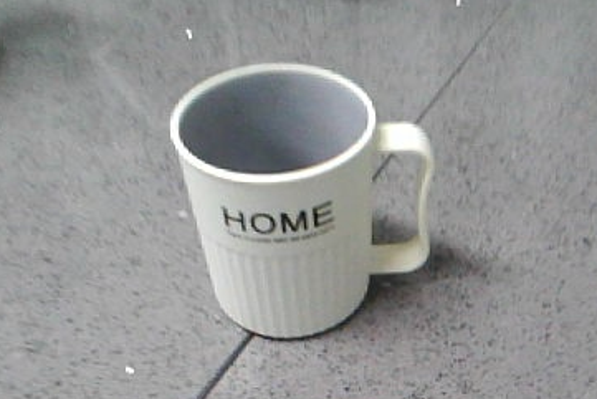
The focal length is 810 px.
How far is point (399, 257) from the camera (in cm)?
38.9
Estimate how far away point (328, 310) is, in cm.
36.3
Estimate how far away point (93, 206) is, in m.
0.445
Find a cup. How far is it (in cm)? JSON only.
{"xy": [280, 143], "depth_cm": 37.1}
